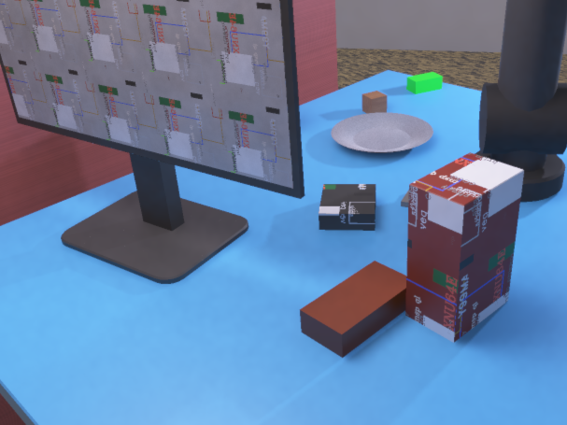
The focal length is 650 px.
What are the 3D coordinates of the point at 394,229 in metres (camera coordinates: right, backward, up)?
(0.149, -0.874, -0.023)

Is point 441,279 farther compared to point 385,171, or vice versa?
point 385,171

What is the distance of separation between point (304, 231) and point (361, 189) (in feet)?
0.350

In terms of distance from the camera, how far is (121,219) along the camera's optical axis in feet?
3.051

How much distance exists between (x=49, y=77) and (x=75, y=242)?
8.73 inches

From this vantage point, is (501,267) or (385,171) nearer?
(501,267)

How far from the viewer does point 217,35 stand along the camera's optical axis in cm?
67.7

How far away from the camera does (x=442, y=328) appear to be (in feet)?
2.220

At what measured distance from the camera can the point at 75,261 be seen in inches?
33.99

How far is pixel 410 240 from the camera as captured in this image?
0.664 m

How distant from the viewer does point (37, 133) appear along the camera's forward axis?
3.707ft

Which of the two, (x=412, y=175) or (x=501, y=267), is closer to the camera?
(x=501, y=267)

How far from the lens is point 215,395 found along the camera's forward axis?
634mm

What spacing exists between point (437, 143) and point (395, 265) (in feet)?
1.233

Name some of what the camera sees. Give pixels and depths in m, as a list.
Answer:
- box [347, 207]: 0.879 m
- plate [382, 132]: 1.152 m
- block [424, 82]: 1.313 m

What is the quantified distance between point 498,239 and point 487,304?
7.9 centimetres

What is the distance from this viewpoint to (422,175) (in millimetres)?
1006

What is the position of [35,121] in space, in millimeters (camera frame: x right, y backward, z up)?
(-356, -951, 130)
